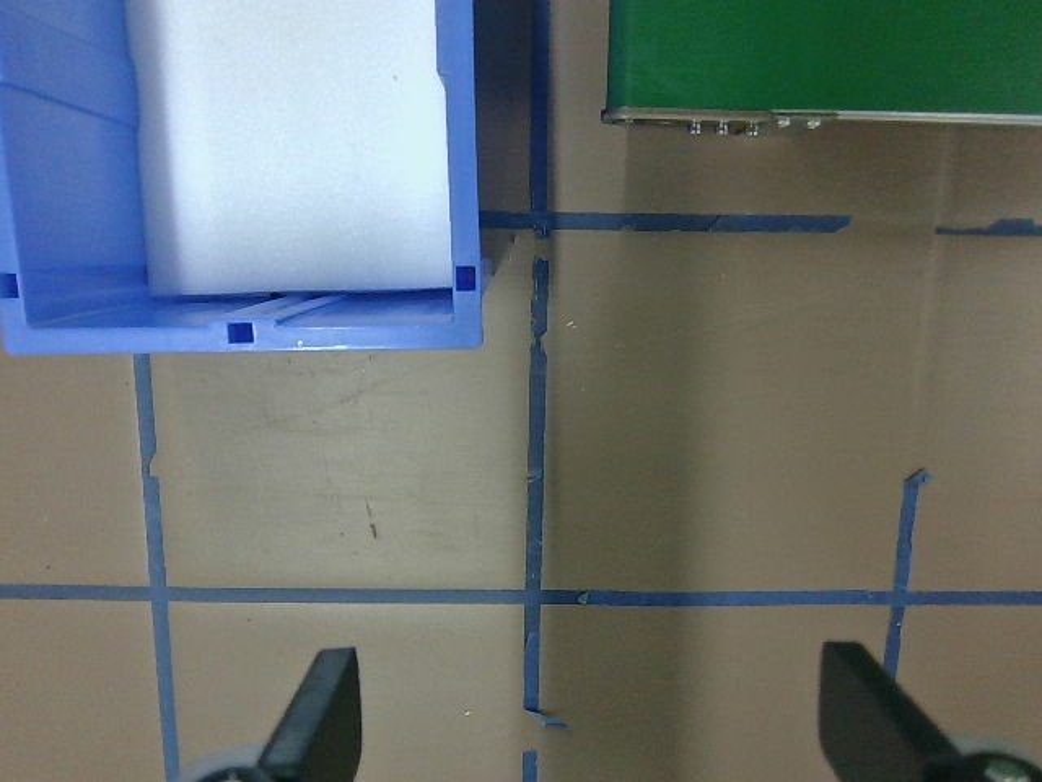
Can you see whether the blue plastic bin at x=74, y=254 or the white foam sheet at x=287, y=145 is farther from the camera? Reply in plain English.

It's the white foam sheet.

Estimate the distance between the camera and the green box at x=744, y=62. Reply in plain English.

Close to 36.8 cm.

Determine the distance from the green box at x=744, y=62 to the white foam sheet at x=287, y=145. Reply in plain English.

The distance is about 24.2 cm.

